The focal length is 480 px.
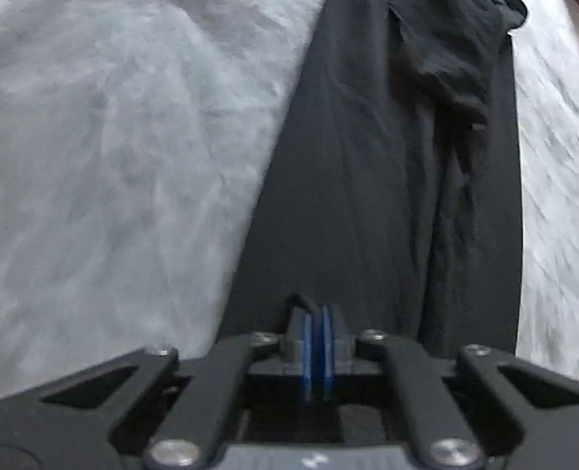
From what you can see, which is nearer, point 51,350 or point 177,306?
point 51,350

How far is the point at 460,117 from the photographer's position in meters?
0.288

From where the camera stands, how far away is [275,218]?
0.191 m

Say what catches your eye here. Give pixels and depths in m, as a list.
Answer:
- long black jersey garment (384, 148): 0.247 m
- pale grey wrinkled bed cover (34, 72): 0.140 m

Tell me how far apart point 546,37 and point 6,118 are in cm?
63.8

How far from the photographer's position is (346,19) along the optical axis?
0.243m

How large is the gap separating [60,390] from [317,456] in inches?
1.84

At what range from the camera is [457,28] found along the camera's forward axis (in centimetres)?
29.7

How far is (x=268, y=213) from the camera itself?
189mm

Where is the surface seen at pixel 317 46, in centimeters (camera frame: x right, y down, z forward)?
(1.3, -9.4, 22.6)

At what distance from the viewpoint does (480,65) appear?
30.4cm

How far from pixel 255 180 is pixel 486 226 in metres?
0.181

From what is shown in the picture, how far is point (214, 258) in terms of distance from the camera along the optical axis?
17.7 cm

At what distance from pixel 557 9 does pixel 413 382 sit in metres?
0.798

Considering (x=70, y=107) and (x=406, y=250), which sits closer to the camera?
(x=70, y=107)

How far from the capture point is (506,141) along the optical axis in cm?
34.4

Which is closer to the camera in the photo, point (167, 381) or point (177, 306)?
point (167, 381)

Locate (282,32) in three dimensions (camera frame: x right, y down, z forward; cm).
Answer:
(-0.4, -10.0, 22.1)
